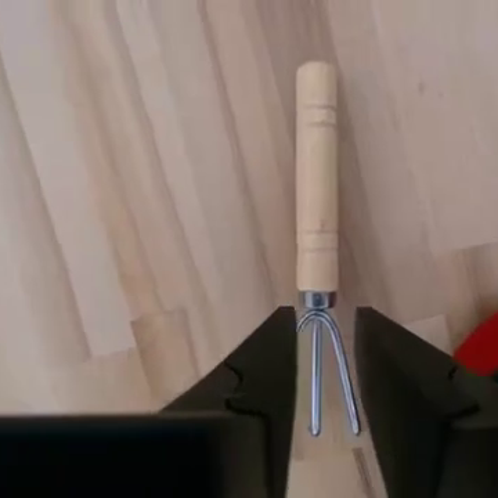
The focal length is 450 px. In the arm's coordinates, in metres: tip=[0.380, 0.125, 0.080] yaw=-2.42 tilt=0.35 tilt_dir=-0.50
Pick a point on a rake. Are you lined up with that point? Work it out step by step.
Rake: at (317, 277)
Where the gripper would land: (335, 297)
Error right in the picture ≈ -0.007 m
Error up in the picture ≈ 0.007 m
Picture right, in the arm's axes = (cos(yaw), sin(yaw)) = (cos(-2.42), sin(-2.42)) = (-0.751, -0.661)
Picture up, in the arm's axes = (-sin(yaw), cos(yaw)) = (0.661, -0.751)
Move = error right · picture right + error up · picture up = -0.007 · (-0.751, -0.661) + 0.007 · (0.661, -0.751) = (0.010, -0.001) m
Target = tip + move = (0.380, 0.125) + (0.010, -0.001) = (0.390, 0.124) m
Length of the move = √(0.010² + (-0.001)²) = 0.010 m
Lined up (within 0.02 m)? 0.010 < 0.02, so yes
